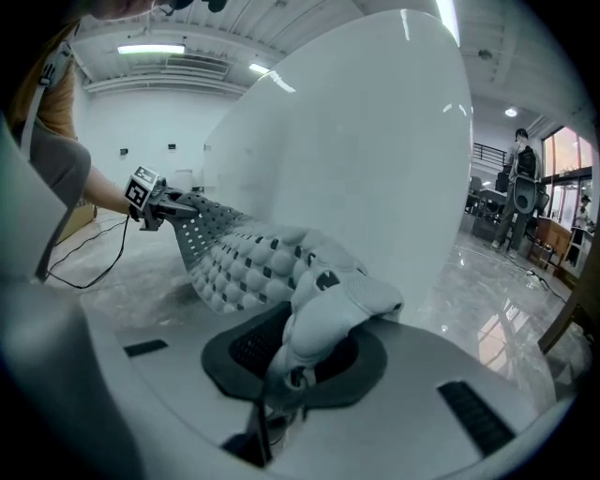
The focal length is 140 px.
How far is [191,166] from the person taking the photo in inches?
98.94

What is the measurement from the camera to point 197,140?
2.333 metres

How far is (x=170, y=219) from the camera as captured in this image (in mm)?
306

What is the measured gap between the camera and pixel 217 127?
573 millimetres

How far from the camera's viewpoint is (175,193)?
32.7 cm

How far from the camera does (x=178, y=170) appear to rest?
2.354 m

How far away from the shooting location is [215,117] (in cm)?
231.9

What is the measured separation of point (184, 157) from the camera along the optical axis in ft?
7.599
